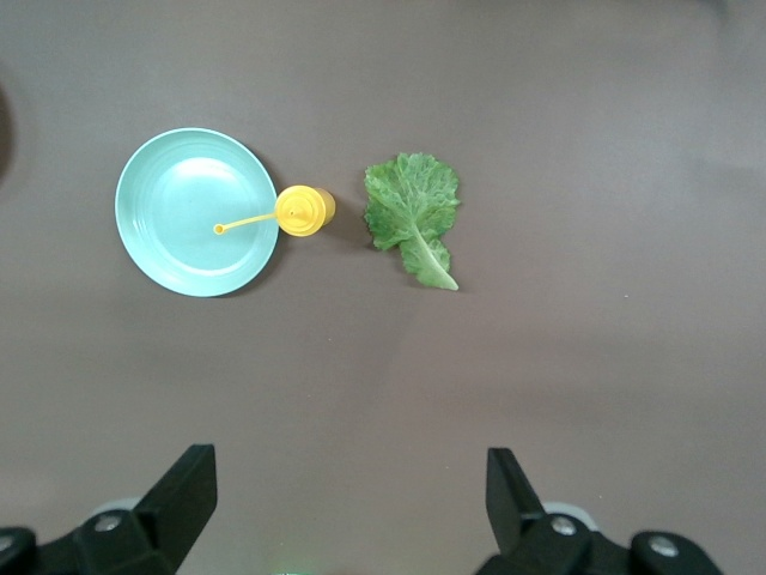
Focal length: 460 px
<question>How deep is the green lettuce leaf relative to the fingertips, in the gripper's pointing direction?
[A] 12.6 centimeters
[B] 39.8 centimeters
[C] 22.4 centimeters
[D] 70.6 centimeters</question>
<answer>[B] 39.8 centimeters</answer>
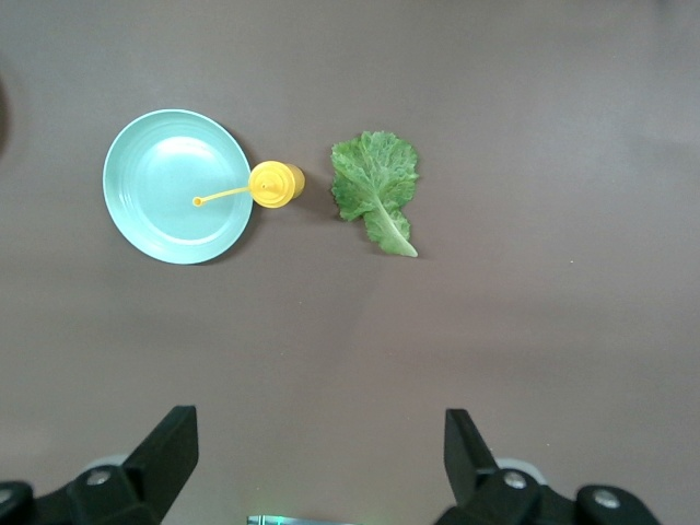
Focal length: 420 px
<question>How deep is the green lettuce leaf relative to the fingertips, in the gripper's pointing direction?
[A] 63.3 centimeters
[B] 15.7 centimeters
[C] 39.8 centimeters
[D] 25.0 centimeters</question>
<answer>[C] 39.8 centimeters</answer>
